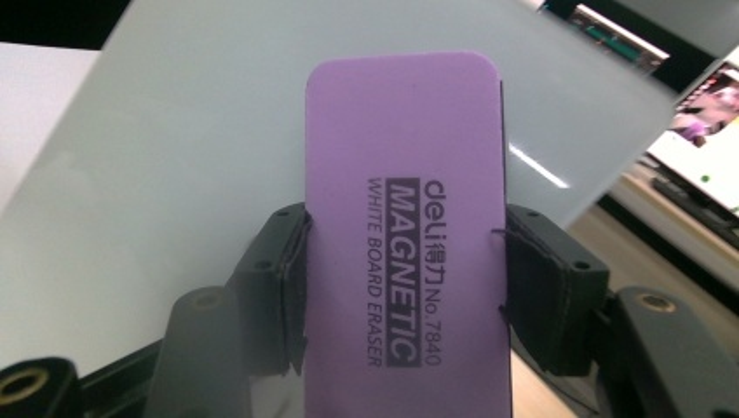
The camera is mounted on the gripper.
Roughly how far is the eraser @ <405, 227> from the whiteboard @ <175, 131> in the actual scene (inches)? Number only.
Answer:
5
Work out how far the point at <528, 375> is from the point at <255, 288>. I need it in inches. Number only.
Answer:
18
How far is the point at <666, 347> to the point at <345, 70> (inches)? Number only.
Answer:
3
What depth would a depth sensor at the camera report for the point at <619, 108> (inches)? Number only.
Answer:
4
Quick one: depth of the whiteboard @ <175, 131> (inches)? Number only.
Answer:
7
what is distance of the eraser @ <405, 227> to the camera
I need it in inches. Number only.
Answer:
3
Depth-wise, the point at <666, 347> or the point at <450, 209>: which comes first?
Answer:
point at <666, 347>
